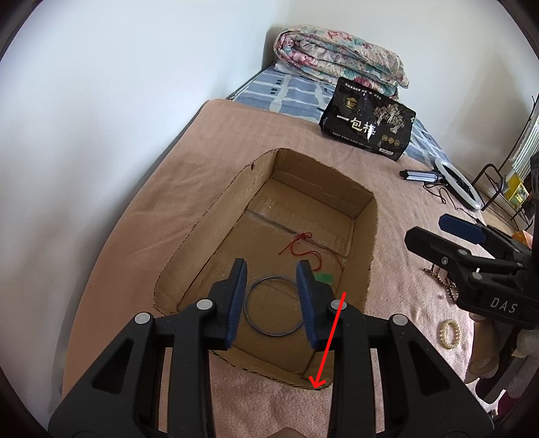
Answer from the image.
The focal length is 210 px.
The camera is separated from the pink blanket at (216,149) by 36.7cm.
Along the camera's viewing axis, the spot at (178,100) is 33.6cm out.
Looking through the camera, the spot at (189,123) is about 41.4cm away.
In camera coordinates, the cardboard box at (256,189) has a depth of 29.7cm.
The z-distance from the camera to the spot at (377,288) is 24.6cm.
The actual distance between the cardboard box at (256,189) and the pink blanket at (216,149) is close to 13.7cm.
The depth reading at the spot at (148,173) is 32.1cm.
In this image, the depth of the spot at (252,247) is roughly 25.0cm.
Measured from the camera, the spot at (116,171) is 23.5cm away.
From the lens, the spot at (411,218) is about 35.1cm away.
